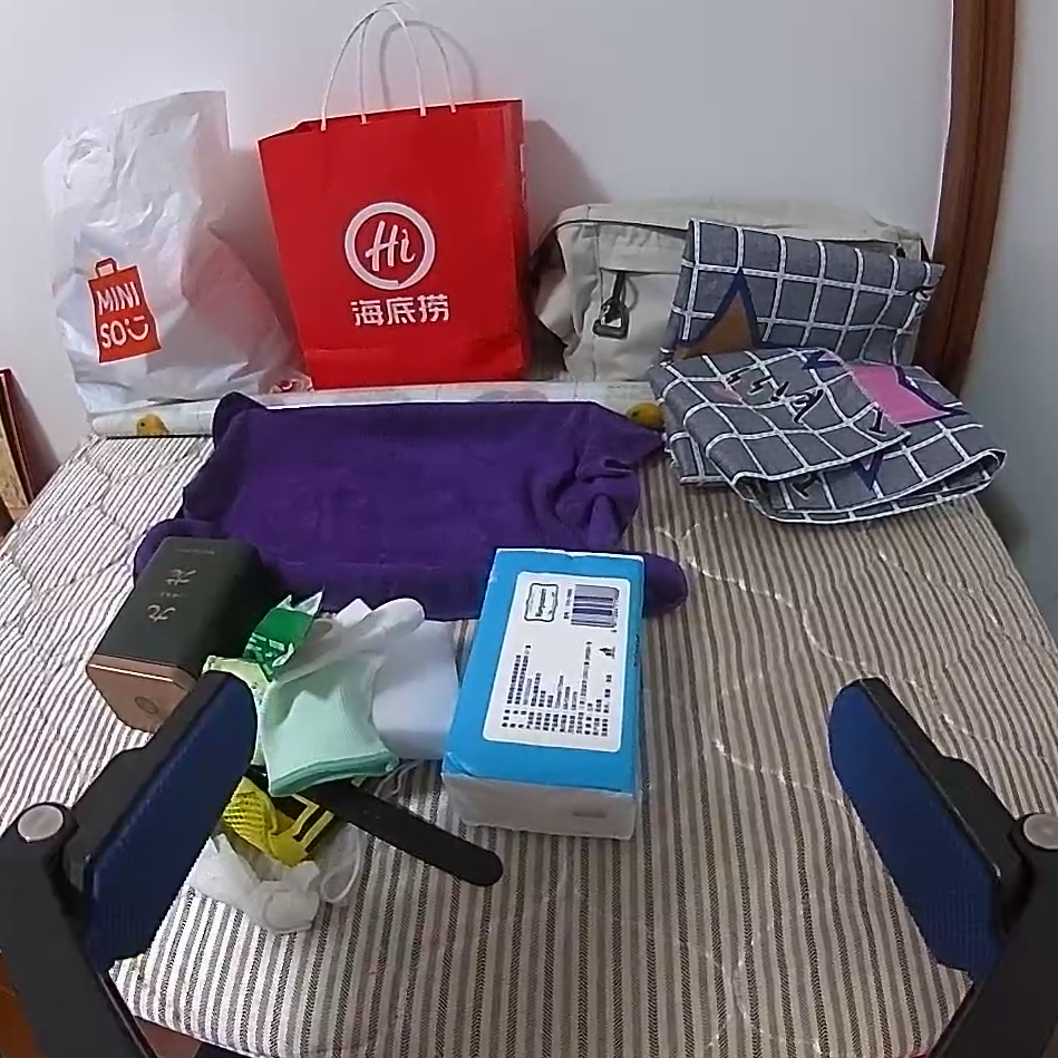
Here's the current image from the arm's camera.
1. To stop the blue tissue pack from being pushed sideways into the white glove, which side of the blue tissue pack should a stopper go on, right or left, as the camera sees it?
Left.
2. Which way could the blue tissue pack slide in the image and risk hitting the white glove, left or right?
Left.
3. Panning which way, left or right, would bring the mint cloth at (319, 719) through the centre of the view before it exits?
Left.
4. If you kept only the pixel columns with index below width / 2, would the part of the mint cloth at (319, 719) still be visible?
Yes.
